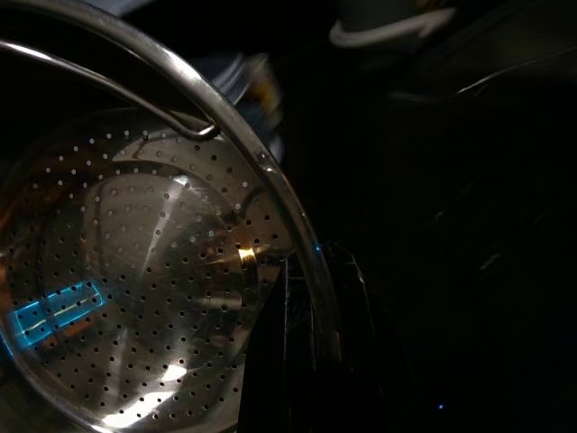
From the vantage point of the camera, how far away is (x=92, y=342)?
0.152 meters

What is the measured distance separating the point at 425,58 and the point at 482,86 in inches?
5.31

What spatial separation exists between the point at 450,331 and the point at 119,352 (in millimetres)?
168

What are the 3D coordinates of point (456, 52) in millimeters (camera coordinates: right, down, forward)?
(216, -208, 474)

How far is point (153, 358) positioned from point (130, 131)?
9.1 centimetres

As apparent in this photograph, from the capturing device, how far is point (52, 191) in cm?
14.4

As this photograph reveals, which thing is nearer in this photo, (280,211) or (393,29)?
(280,211)

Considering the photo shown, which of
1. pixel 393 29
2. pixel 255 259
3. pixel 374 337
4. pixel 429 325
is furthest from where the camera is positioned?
pixel 393 29

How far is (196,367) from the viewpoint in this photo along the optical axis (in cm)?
14.9

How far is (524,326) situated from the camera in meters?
0.190

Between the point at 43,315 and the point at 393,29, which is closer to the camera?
the point at 43,315

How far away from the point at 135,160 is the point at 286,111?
1.410 ft

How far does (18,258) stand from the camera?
0.153 meters

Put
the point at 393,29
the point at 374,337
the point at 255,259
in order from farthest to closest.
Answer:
the point at 393,29 → the point at 255,259 → the point at 374,337

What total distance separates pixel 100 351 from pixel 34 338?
33mm

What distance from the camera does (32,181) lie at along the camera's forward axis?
143 millimetres

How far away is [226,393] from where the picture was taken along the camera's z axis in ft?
0.484

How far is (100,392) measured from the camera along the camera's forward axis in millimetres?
154

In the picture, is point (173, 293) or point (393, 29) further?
point (393, 29)

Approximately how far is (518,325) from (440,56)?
402 mm

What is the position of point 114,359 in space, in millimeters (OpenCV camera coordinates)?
(-73, 61, 152)

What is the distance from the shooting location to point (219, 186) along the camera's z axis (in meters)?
0.132

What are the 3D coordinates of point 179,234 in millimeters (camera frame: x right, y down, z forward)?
(-42, 8, 140)
